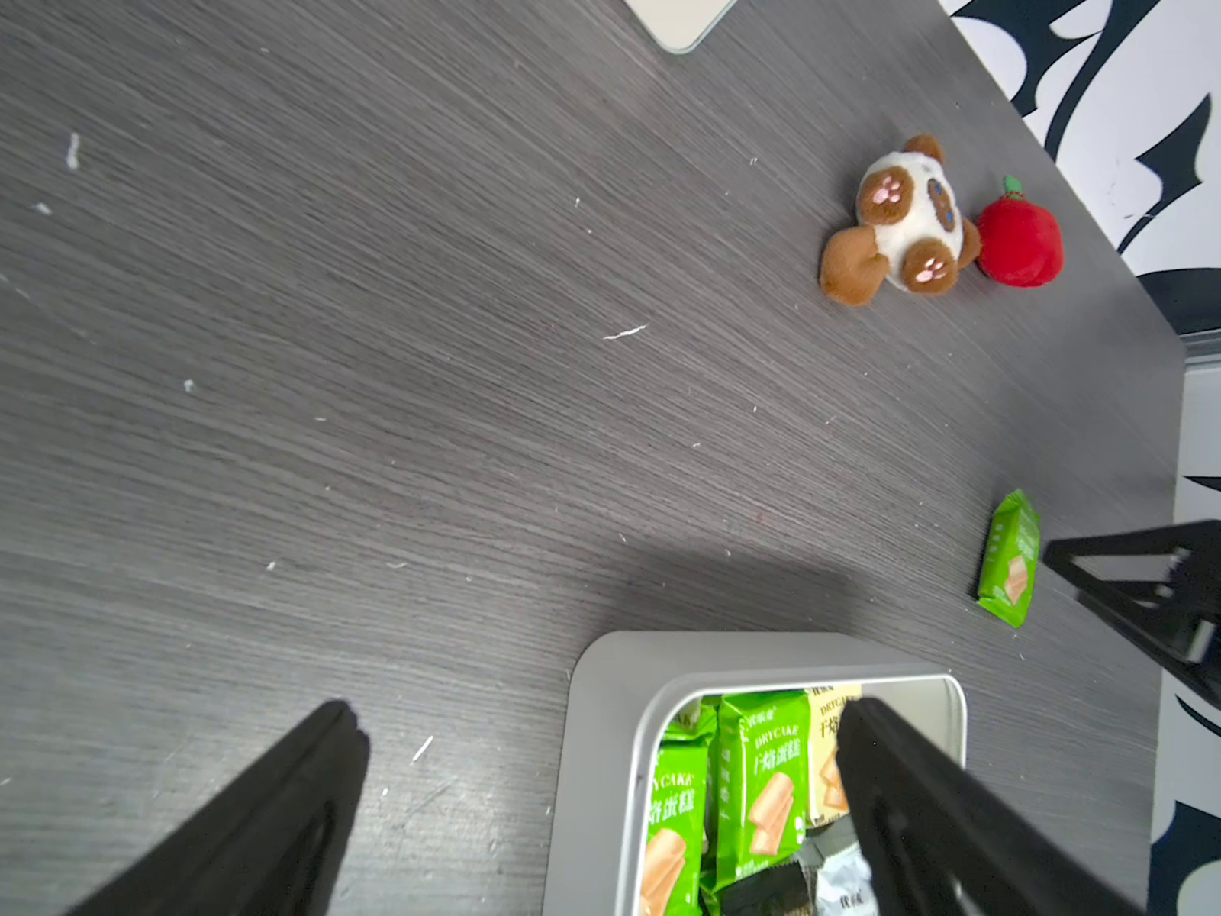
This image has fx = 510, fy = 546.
### What width must the gripper clear to close on the red plush apple? Give it in centimetres. No need to be exact. Use a full sentence.
In reality, the red plush apple is 7 cm wide.

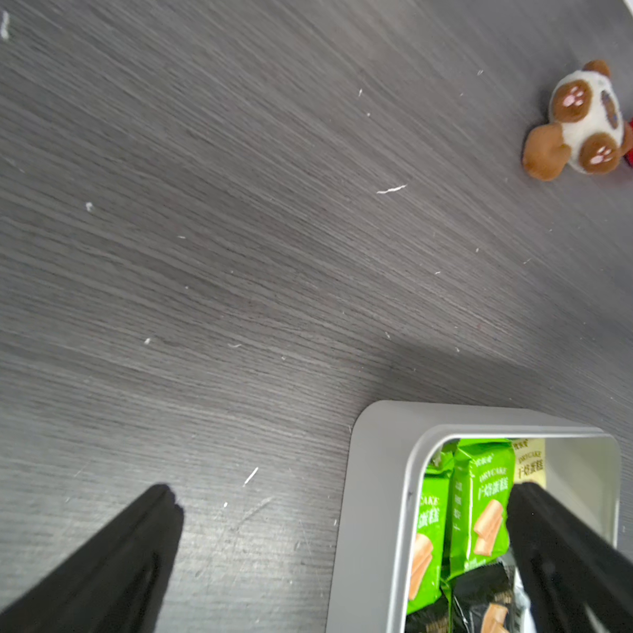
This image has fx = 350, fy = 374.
### What width must the gripper clear to close on the plush toy at pixel x=586, y=139? Give it in centimetres. No need to be exact. Use a full sentence.
In reality, the plush toy at pixel x=586, y=139 is 8 cm wide.

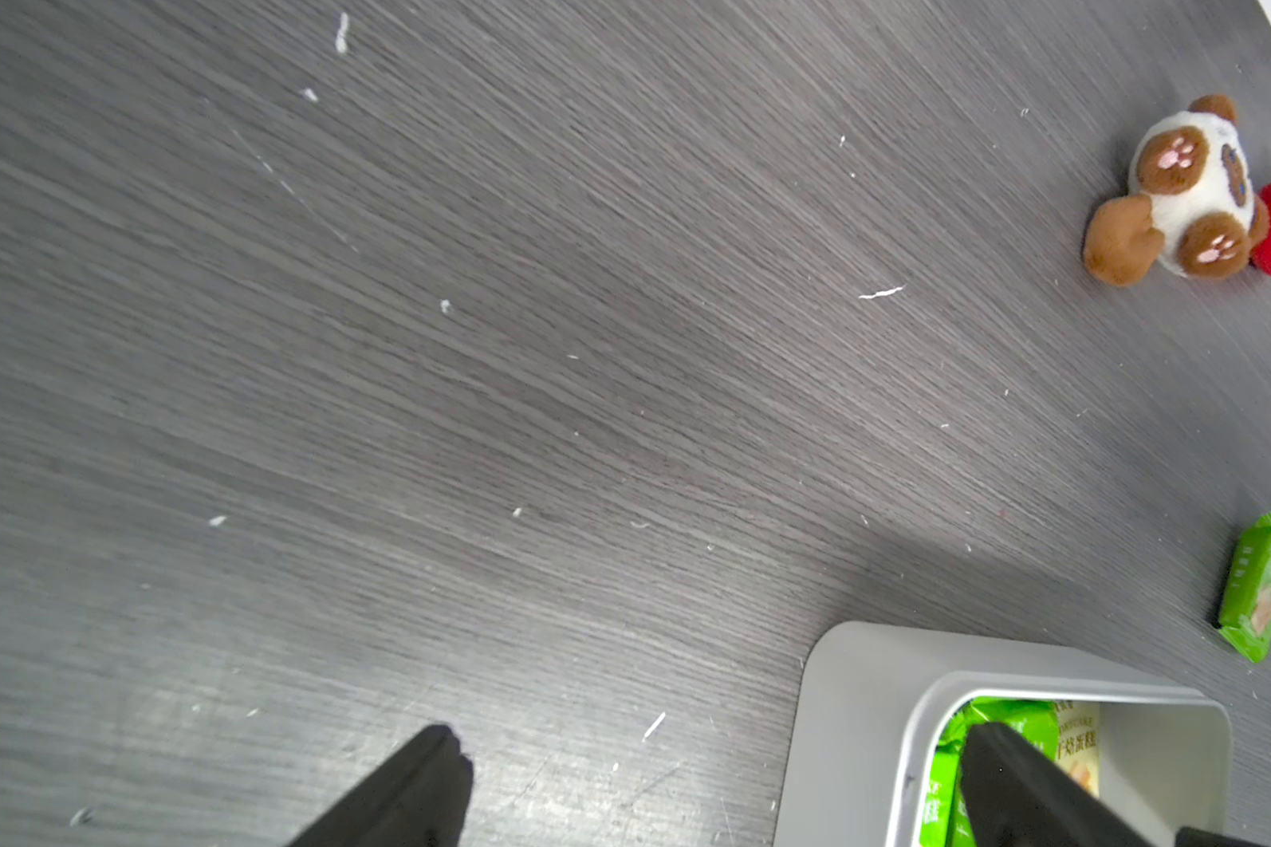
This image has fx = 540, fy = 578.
### What width must the gripper clear to close on the brown-and-white plush toy? Give it in centimetres. No need to be exact. Use a full sentence.
In reality, the brown-and-white plush toy is 8 cm wide.

